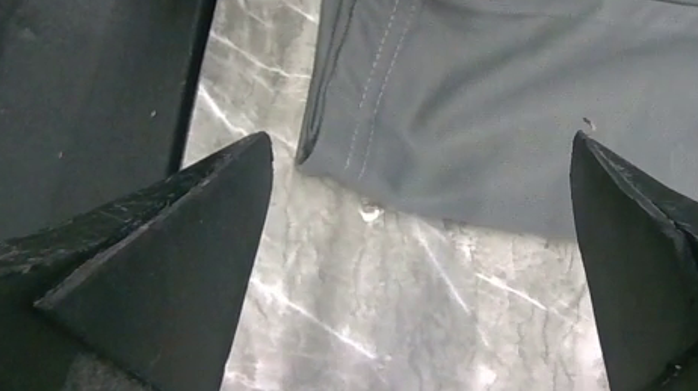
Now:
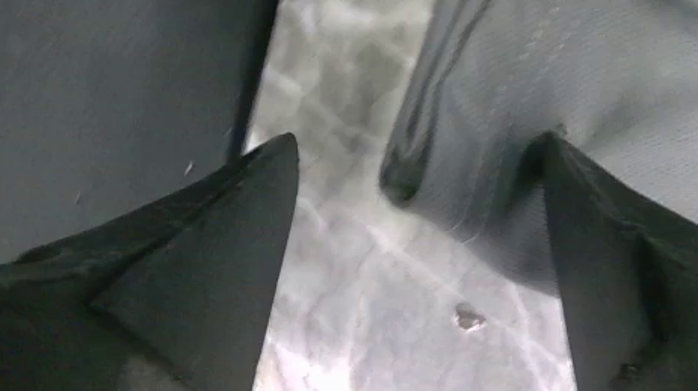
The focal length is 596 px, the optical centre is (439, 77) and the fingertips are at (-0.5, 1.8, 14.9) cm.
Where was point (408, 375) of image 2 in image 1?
[330, 268]
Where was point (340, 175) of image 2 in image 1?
[266, 106]
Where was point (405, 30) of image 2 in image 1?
out of view
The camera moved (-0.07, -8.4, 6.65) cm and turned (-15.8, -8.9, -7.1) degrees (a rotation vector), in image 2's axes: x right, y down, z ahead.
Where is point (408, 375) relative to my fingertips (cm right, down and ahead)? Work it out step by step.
Same point in image 1: (330, 268)
Lens distortion: small
Without the rotation = (330, 268) rotated by (15.8, 8.9, 7.1) degrees = (415, 88)
Parallax in y = 88 - 375 = -287 px
Pixels from centre = 88 - 77 = 11 px
Depth = (focal length * move down - pixels from centre * move ahead) / parallax = (596 * (-8.4) - 11 * 6.65) / (-287) = (-5006.4 - 73.15) / (-287) = -5079.55 / (-287) = 17.7 cm
Right of the camera = (x - centre x) * depth / focal length = (408 - 439) * 17.7 / 596 = -0.9 cm
Down from the camera = (y - centre y) * depth / focal length = (375 - 77) * 17.7 / 596 = 8.8 cm
Offset = (right, down, depth) - fingertips = (-0.9, 8.8, 17.7) - (-0.5, 1.8, 14.9) = (-0.4, 7.0, 2.8) cm
Would closing now pinch that exact spot? no
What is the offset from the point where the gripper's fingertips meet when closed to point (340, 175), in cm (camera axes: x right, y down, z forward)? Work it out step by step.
Same point in image 1: (266, 106)
Lens distortion: small
Without the rotation = (266, 106) rotated by (15.8, 8.9, 7.1) degrees = (368, -75)
Parallax in y = -75 - 175 = -250 px
Pixels from centre = -75 - 77 = -152 px
Depth = (focal length * move down - pixels from centre * move ahead) / parallax = (596 * (-8.4) - (-152) * 6.65) / (-250) = (-5006.4 - (-1010.8)) / (-250) = -3995.6 / (-250) = 16.0 cm
Right of the camera = (x - centre x) * depth / focal length = (340 - 439) * 16.0 / 596 = -2.7 cm
Down from the camera = (y - centre y) * depth / focal length = (175 - 77) * 16.0 / 596 = 2.6 cm
Offset = (right, down, depth) - fingertips = (-2.7, 2.6, 16.0) - (-0.5, 1.8, 14.9) = (-2.2, 0.8, 1.1) cm
Would closing now pinch that exact spot? maybe
